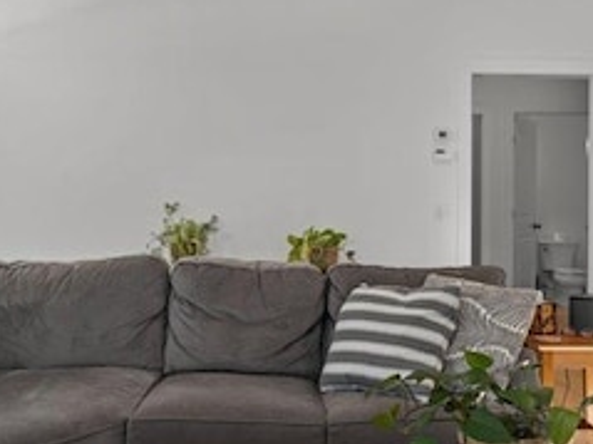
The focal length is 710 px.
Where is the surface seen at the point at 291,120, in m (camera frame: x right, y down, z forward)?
(-0.03, -0.68, 4.74)

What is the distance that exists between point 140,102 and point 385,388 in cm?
364

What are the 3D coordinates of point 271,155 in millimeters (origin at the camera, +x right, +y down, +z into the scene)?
(-162, -447, 4747)

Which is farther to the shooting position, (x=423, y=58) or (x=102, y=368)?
(x=423, y=58)

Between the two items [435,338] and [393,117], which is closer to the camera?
[435,338]

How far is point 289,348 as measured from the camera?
2741mm

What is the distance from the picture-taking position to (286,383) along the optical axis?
2.58m

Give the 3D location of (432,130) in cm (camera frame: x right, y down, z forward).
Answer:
(92, -62, 477)

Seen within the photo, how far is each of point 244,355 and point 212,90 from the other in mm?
2469

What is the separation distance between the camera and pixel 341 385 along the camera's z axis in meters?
2.47

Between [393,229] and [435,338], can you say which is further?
[393,229]

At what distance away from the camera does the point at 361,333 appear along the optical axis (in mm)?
2526

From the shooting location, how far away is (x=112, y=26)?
469cm

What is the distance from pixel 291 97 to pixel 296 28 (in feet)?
1.53

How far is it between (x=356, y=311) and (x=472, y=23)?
2.89 m

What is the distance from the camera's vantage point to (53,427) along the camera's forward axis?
6.88 feet

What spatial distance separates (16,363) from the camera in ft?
9.00

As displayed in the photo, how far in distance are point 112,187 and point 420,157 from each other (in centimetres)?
206

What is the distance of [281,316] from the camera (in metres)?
2.76

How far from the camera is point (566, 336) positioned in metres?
2.73

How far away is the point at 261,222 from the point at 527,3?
91.1 inches
